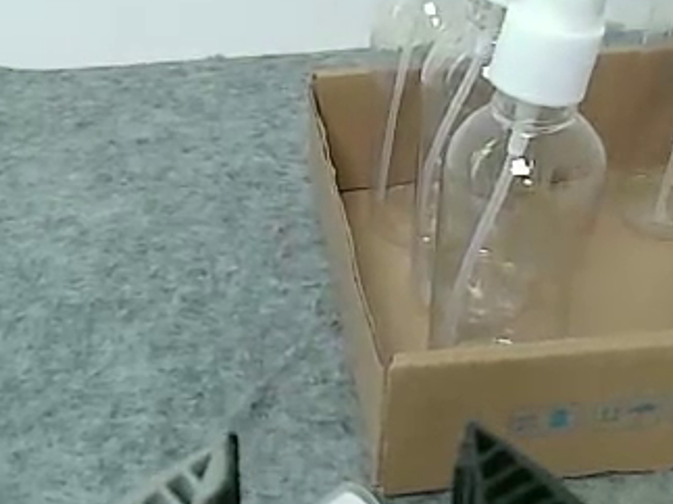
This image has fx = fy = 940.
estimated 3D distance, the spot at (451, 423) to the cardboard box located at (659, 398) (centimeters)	5.6
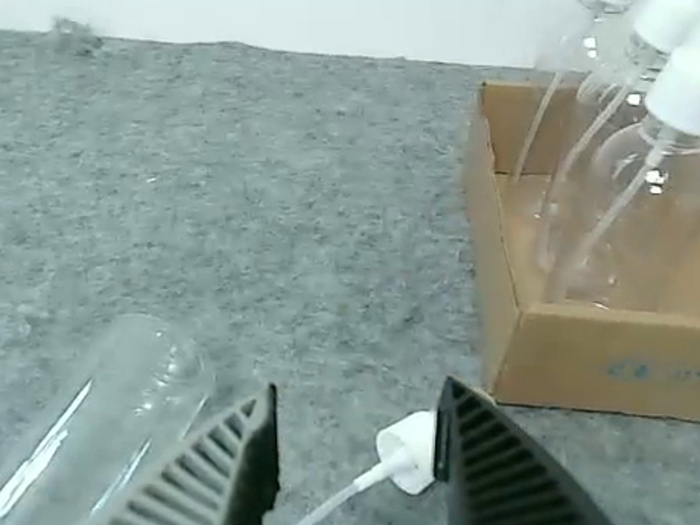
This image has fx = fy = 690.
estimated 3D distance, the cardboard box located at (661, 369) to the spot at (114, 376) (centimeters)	19.5
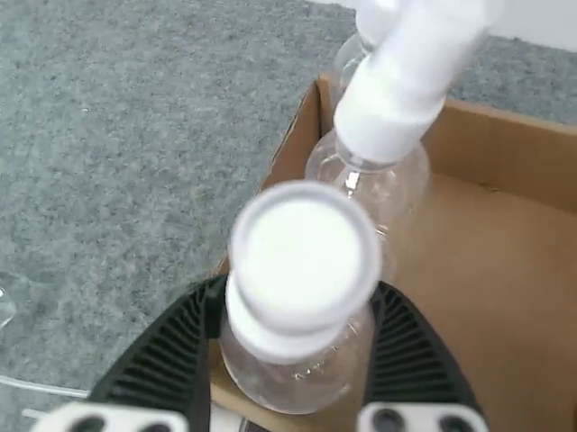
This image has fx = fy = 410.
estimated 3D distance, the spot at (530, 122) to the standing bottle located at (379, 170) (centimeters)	10.5
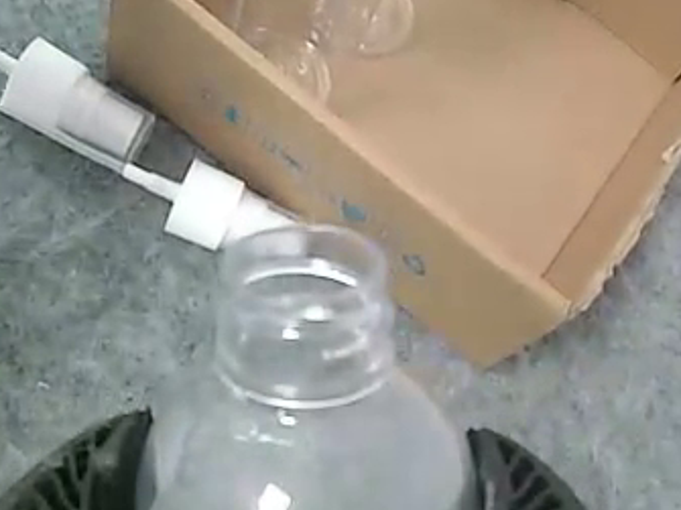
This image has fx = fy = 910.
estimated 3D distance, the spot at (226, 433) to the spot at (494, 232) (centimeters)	20.6
